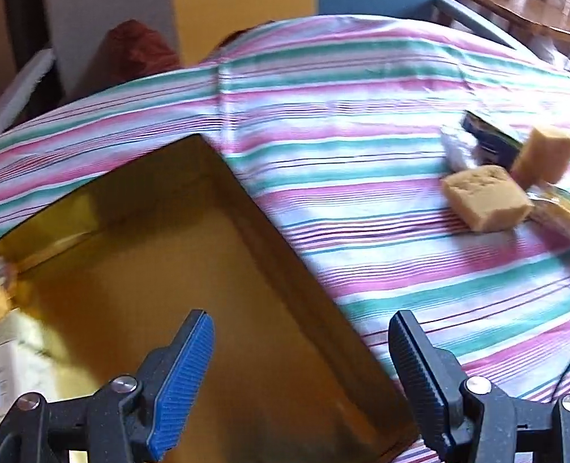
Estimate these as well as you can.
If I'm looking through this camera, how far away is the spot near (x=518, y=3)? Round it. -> 81 centimetres
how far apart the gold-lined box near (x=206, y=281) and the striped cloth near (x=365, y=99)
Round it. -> 30 centimetres
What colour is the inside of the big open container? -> The inside of the container is a golden brown.
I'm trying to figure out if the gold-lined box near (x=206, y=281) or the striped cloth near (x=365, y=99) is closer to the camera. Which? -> the gold-lined box
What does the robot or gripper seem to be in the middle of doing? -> It seems to be packing or unpacking items, as the gripper is held over an open container with small packages nearby, though the exact task isn't certain.
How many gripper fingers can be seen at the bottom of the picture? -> Two gripper fingers can be seen.
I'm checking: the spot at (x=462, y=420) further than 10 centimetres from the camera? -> no
